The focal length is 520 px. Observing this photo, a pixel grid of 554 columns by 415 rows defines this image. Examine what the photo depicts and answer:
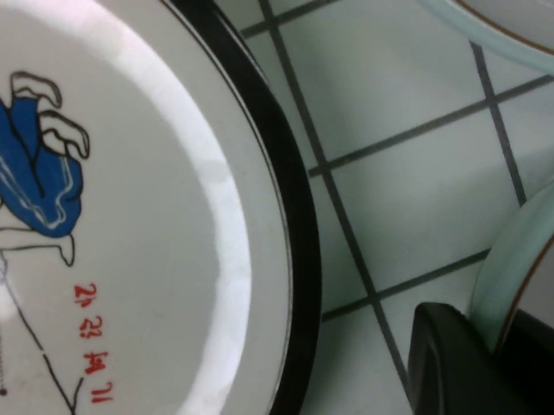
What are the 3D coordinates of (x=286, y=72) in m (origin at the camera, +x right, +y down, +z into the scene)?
(0.002, -0.034, 0.130)

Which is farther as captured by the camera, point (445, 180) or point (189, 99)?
point (445, 180)

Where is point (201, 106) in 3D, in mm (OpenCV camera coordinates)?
(-17, -23, 117)

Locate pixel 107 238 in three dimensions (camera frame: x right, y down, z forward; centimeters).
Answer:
(-4.2, 0.8, 12.7)

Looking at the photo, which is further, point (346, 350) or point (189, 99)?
point (346, 350)

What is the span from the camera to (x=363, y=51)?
0.131 m

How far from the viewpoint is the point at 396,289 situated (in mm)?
143

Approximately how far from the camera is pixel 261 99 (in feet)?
0.354

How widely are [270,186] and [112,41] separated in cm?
4.8

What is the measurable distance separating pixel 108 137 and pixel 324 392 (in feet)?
0.295

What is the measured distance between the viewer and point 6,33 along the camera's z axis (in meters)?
0.115

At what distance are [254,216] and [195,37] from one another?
4.1 cm

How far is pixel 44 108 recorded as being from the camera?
0.394ft

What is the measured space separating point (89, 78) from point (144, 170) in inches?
0.95

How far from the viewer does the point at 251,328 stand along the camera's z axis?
0.129m

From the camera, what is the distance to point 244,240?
125 mm

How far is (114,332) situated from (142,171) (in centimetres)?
4.2

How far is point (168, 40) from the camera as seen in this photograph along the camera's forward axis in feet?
0.366

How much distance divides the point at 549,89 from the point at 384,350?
0.081 metres

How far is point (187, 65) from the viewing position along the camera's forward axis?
11.3cm
